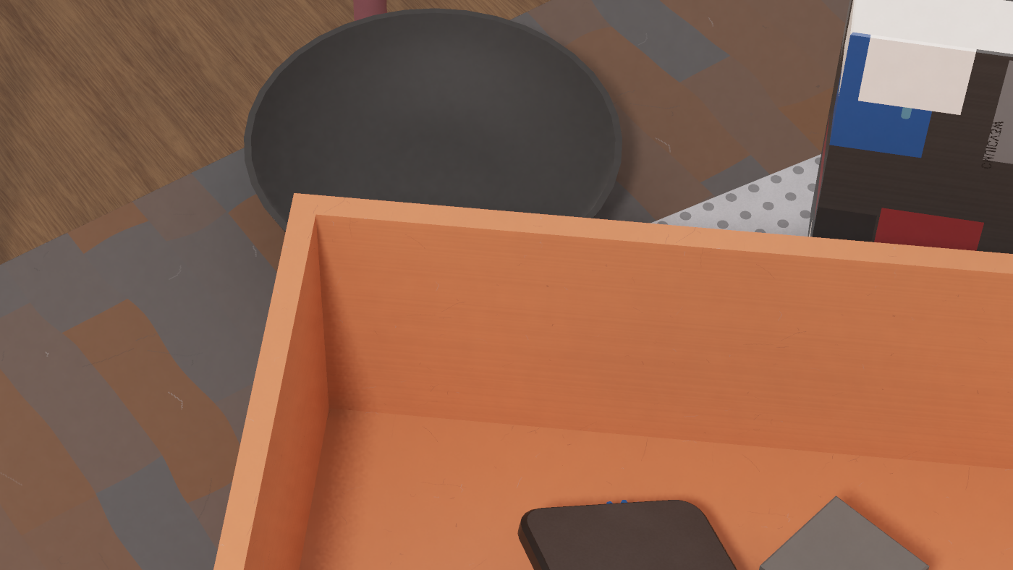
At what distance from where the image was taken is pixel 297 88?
3.225 feet

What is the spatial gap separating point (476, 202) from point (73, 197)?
3.653 ft

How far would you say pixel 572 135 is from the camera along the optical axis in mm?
981

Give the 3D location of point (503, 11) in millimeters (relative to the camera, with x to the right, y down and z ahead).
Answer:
(-3, -267, 2189)

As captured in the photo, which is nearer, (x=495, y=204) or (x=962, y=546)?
(x=962, y=546)

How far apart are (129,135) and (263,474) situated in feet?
4.509

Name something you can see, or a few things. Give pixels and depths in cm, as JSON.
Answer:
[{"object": "bowl", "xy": [435, 118], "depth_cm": 100.5}]

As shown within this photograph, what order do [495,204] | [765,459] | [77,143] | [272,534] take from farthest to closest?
[77,143], [495,204], [765,459], [272,534]

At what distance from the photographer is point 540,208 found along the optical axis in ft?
3.179

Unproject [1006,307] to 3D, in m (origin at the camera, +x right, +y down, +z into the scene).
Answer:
(0.182, 0.008, 0.815)

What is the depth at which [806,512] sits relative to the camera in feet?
2.867

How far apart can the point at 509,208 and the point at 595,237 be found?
0.168m

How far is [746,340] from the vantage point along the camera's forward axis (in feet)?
2.768

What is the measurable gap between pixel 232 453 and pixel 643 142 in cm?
24.4

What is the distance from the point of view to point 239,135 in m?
2.074

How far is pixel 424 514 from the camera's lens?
0.870 metres

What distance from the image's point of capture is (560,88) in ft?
3.247

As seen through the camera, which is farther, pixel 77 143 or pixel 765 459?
pixel 77 143
